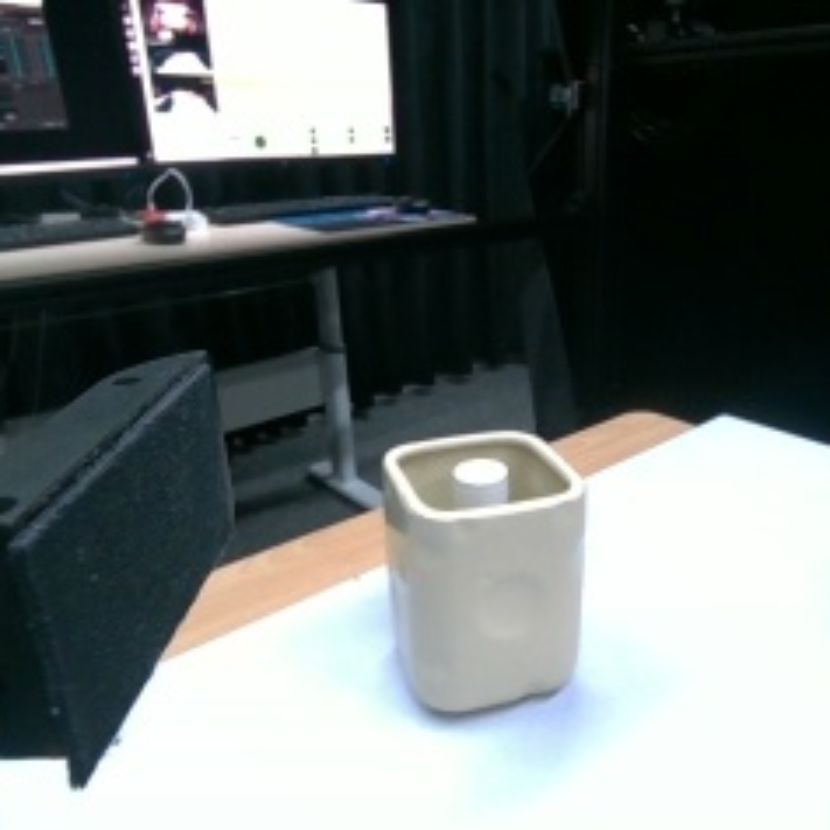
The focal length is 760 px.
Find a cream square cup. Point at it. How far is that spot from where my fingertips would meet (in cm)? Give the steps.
Where the fingertips would meet: at (568, 434), depth ≈ 11.2 cm
Cream square cup: at (481, 562), depth ≈ 31.8 cm
Ahead = object depth − fingertip depth = 31.8 − 11.2 = 20.6 cm
Right of the fingertips ≈ -1.8 cm
Down from the fingertips ≈ 5.7 cm
Total distance = √(ahead² + right² + down²) = √(20.6² + (-1.8)² + 5.7²) = 21.4 cm
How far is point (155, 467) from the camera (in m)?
0.085
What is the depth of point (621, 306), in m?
1.658
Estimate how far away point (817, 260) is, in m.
1.320
